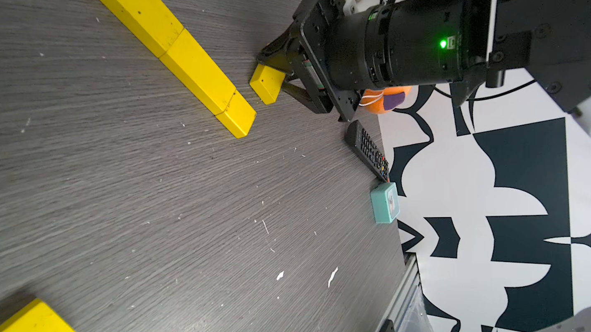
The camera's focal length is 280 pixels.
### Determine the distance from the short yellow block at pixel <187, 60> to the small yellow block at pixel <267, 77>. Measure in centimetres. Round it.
10 cm

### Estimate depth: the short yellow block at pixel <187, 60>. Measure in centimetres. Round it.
23 cm

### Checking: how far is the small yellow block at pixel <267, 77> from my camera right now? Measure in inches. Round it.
12 in

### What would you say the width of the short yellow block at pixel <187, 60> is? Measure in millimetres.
33 mm

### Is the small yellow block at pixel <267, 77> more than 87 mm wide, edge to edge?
No

